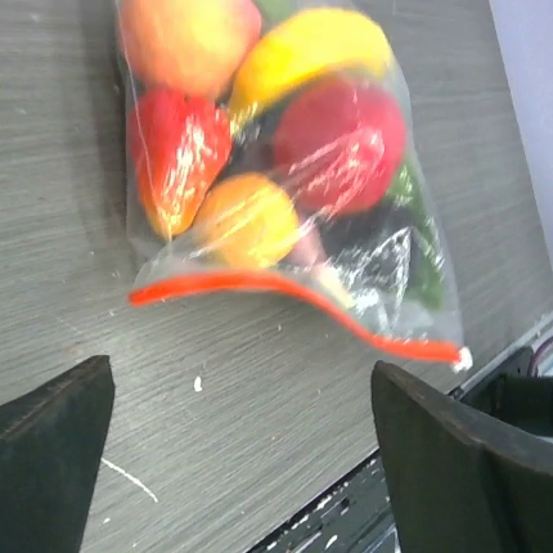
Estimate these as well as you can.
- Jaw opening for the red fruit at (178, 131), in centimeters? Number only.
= 5
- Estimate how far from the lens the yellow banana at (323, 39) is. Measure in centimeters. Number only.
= 28
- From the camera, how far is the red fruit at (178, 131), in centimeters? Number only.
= 26
